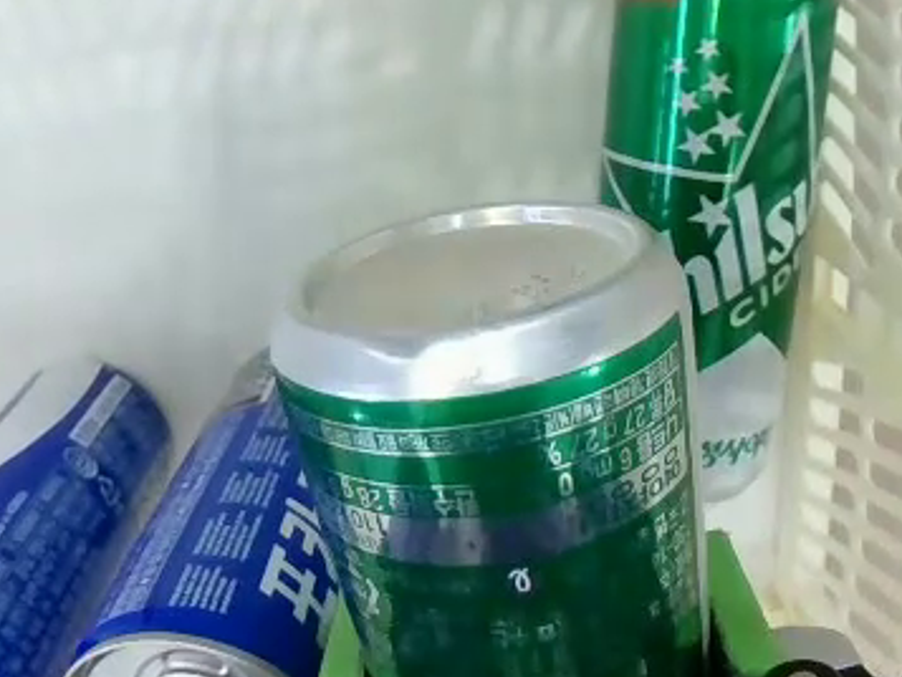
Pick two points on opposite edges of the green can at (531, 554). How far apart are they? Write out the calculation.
True size ≈ 4.7 cm
Endpoints: (332, 567), (702, 544)
Size in pixels = √((702 - 332)² + (567 - 544)²) = 371 px
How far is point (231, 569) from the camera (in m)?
0.15
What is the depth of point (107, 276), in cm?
24.7
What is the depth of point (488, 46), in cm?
22.9
